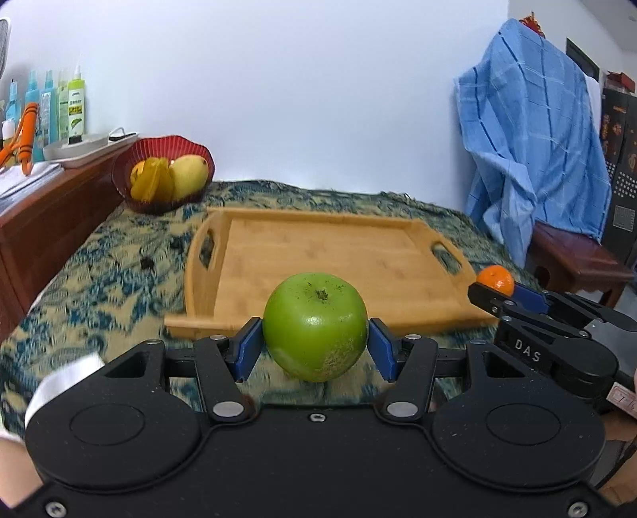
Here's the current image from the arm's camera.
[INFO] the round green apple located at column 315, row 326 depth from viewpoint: 126 millimetres
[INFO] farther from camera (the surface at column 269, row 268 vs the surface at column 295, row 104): the surface at column 295, row 104
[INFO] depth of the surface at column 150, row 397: 58 millimetres
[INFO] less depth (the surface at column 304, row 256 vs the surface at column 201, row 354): the surface at column 201, row 354
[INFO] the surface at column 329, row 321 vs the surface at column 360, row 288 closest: the surface at column 329, row 321
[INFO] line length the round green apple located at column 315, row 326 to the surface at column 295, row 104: 708 millimetres
